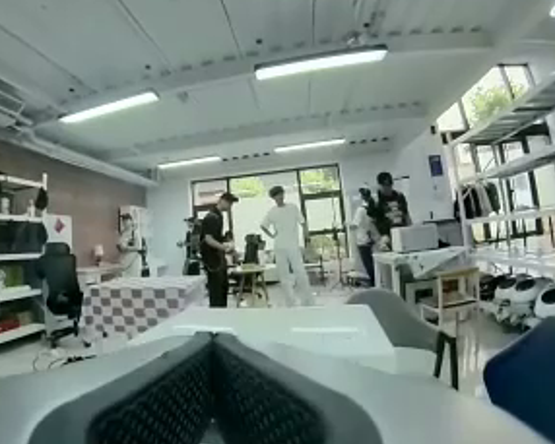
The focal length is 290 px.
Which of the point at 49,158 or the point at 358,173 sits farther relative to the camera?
the point at 358,173

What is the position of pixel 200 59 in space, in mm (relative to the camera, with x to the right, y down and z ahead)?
(-737, -1671, 2634)

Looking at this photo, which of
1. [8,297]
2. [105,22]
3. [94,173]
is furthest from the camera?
[94,173]

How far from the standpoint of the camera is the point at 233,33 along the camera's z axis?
2.348m

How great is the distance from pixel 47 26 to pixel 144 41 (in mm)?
881

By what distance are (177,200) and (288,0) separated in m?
3.848

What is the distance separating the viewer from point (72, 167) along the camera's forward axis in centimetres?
389.8

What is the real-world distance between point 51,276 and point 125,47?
2.666 meters

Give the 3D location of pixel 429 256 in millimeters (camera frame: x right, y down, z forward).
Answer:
(1531, 364, 2898)

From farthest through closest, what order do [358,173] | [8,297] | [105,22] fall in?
[358,173], [8,297], [105,22]

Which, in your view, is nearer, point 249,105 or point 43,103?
point 43,103

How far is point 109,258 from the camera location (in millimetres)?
4608

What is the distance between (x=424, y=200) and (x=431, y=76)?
246.7 centimetres

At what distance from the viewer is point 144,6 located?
5.796 ft

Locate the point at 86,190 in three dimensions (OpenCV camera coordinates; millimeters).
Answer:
(-3165, -472, 4182)

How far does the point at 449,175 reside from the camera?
17.788ft

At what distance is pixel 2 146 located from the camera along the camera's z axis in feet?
8.592

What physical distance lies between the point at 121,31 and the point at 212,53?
3.057 ft

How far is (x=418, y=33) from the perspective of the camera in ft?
8.685

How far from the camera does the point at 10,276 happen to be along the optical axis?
2402mm

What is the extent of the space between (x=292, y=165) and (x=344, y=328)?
4.887 metres

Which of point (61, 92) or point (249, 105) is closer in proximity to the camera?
point (61, 92)

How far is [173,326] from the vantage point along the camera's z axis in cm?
54.6
